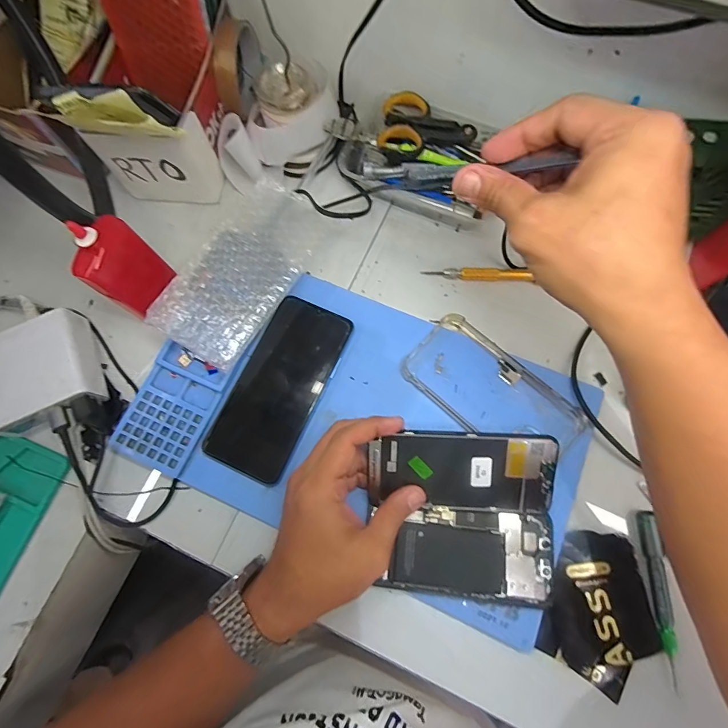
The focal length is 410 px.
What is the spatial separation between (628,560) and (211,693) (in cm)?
33.0

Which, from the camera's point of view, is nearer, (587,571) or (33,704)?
(587,571)

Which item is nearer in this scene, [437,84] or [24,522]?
[24,522]

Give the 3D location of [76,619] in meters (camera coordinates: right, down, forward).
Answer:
(-0.275, 0.244, 0.388)

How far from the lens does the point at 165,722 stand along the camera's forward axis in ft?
0.890

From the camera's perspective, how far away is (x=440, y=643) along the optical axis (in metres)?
0.328

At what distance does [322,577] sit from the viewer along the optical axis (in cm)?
27.2

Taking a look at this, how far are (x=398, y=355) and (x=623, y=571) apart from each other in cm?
25.2

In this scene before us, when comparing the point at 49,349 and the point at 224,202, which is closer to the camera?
the point at 49,349

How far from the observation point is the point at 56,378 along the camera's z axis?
34.6cm

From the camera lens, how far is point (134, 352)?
1.365 ft

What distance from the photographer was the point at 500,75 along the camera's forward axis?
381 mm

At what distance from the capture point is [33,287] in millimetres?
432

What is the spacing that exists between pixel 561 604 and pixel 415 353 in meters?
0.233

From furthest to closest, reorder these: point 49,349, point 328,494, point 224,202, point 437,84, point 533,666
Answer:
point 224,202, point 437,84, point 49,349, point 533,666, point 328,494

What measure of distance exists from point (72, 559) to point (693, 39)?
0.641 metres

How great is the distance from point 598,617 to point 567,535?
0.200ft

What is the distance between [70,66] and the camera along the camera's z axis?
15.19 inches

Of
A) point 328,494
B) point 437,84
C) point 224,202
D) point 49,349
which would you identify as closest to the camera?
point 328,494

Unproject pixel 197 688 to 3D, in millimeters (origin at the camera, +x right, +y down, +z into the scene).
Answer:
(-116, 226, 282)

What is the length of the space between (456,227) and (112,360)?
0.370 metres

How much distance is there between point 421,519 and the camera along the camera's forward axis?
33.2 centimetres

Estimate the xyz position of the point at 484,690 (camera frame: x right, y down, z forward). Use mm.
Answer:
(95, 257, 319)
